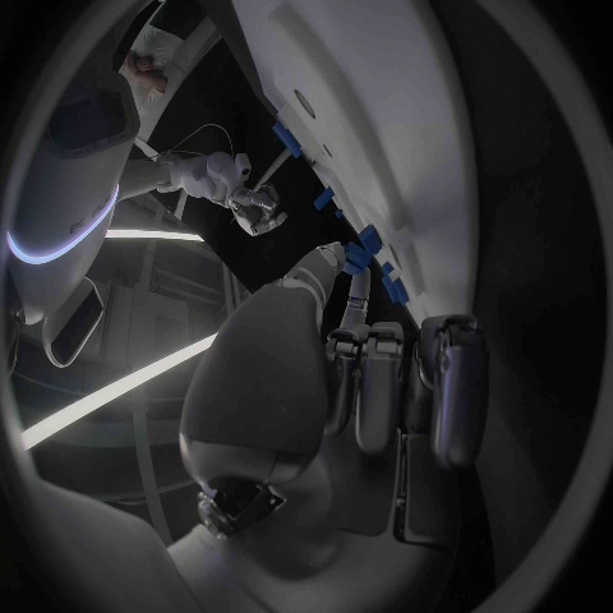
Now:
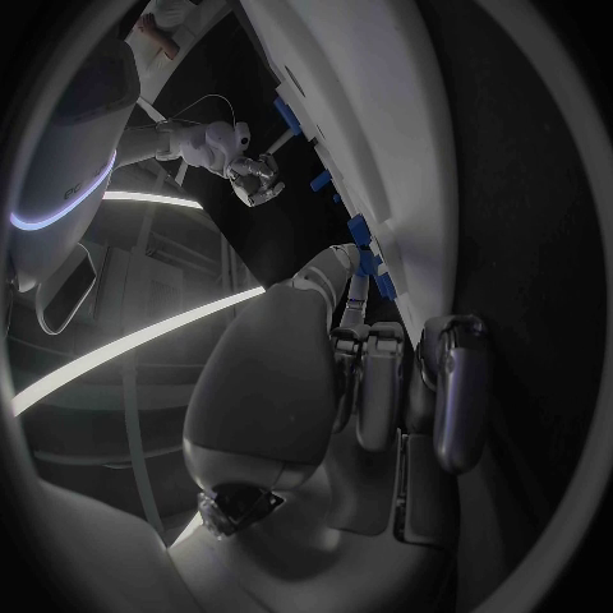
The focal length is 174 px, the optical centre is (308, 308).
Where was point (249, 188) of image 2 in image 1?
[252, 218]
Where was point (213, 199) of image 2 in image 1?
[214, 231]
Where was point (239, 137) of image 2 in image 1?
[240, 168]
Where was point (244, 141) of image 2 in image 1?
[245, 172]
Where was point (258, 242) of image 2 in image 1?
[261, 268]
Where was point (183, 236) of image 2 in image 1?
[185, 270]
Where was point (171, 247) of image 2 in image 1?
[174, 281]
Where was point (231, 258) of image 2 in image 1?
[234, 287]
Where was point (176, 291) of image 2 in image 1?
[182, 325]
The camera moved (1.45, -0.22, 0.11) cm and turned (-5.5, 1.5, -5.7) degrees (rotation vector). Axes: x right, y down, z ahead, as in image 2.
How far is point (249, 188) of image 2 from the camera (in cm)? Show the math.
Match in image 1: (252, 218)
Lens distortion: too large to triangulate
Depth ≈ 33.4 cm
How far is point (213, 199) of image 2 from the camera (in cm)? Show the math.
Match in image 1: (214, 231)
Lens distortion: too large to triangulate
Depth ≈ 122.1 cm
